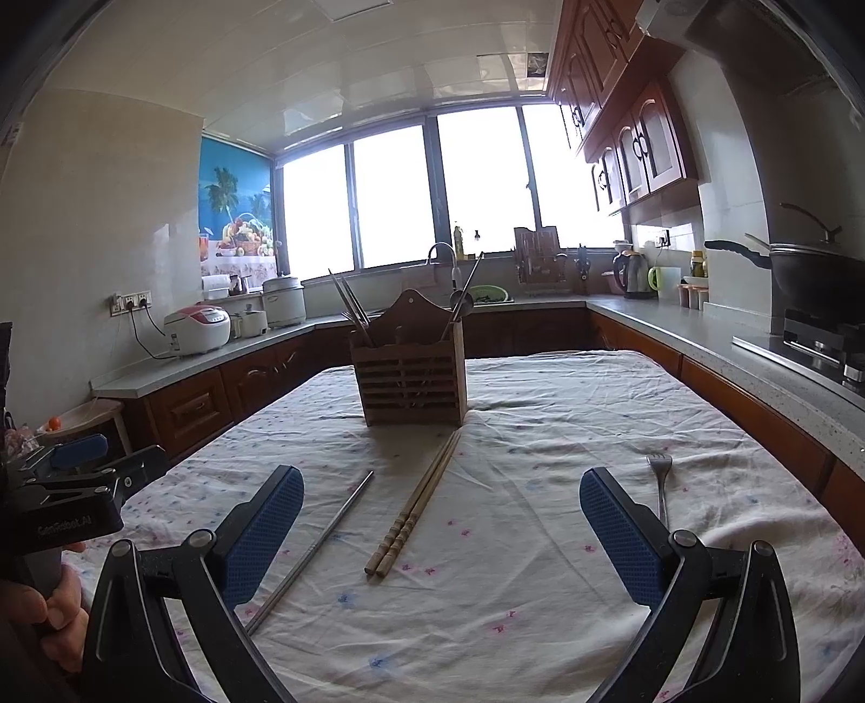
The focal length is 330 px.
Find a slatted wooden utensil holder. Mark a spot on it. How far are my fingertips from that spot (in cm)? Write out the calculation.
Where the fingertips would meet: pixel (442, 463), depth ≈ 12.9 cm
Slatted wooden utensil holder: pixel (410, 377), depth ≈ 44.2 cm
Forward = object depth - fingertip depth = 44.2 - 12.9 = 31.3 cm
Right of the fingertips ≈ -4.0 cm
Down from the fingertips ≈ -2.9 cm
Distance = √(forward² + right² + down²) = √(31.3² + (-4.0)² + (-2.9)²) = 31.7 cm
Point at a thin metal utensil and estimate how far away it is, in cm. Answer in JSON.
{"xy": [290, 579], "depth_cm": 19.5}
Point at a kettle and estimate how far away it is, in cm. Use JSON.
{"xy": [629, 267], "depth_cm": 139.2}
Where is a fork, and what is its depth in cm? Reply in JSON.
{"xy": [662, 462], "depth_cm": 26.4}
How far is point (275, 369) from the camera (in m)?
1.434
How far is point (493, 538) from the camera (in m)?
0.233
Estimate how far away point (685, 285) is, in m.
1.024
